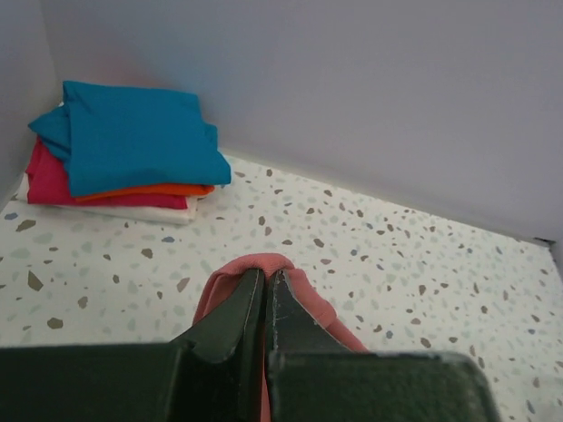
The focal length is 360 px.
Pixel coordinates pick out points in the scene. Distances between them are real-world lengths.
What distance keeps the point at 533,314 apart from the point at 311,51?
26.97 inches

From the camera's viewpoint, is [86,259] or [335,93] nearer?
[86,259]

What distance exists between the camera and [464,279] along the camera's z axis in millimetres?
712

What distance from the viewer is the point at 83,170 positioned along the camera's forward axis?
47.2 cm

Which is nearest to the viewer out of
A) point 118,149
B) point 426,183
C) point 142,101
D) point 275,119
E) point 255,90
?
point 118,149

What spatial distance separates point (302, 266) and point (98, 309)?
1.043 ft

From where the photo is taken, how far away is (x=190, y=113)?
24.43 inches

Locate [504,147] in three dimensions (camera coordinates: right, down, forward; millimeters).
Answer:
(428, -122, 668)

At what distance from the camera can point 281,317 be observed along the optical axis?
90 mm

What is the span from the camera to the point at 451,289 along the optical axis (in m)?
0.685

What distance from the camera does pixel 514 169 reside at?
710mm

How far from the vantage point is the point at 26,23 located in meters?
0.528

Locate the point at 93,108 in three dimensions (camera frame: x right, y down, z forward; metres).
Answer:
(-0.282, -0.153, 0.531)

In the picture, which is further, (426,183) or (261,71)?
(426,183)

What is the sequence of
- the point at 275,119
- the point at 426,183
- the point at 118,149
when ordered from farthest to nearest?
the point at 426,183, the point at 275,119, the point at 118,149

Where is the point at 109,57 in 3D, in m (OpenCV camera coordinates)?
(-0.293, -0.261, 0.604)

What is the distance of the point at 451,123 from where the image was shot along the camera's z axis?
2.091 ft

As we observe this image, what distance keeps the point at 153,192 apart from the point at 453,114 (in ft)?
1.732

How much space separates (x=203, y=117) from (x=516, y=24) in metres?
0.525

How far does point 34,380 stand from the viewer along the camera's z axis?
3.1 cm

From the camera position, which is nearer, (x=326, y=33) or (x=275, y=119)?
(x=326, y=33)

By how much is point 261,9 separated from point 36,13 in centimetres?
34.4

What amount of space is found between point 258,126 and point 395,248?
1.189 feet
